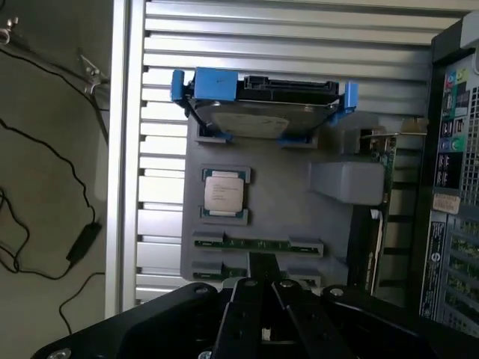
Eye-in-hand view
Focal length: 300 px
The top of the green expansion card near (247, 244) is 1.7 cm above the tabletop.
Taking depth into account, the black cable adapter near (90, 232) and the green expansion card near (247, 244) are 110.7 cm apart.
